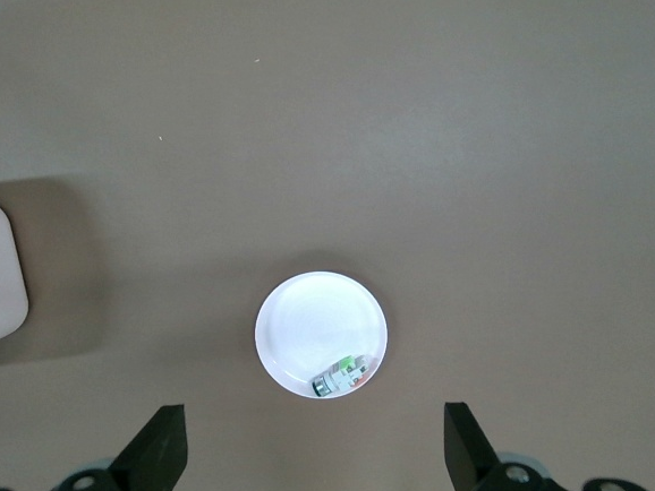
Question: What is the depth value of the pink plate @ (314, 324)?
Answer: 621 millimetres

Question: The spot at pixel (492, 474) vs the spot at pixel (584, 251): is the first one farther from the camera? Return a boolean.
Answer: false

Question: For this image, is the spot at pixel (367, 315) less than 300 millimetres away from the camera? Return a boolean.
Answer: false

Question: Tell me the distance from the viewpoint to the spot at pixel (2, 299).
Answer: 575 millimetres

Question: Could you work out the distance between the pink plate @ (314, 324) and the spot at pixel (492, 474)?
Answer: 523 millimetres

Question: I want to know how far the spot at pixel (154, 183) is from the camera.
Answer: 610 millimetres

